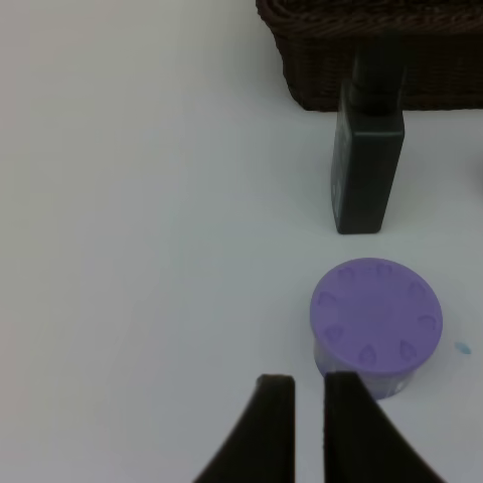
<question>Looking at the image, is the tub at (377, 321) situated on the gripper's left or right?</question>
<answer>For the tub, it's right.</answer>
<question>Would the gripper have to move left or right to meet the bottle?</question>
<answer>I'm going with right.</answer>
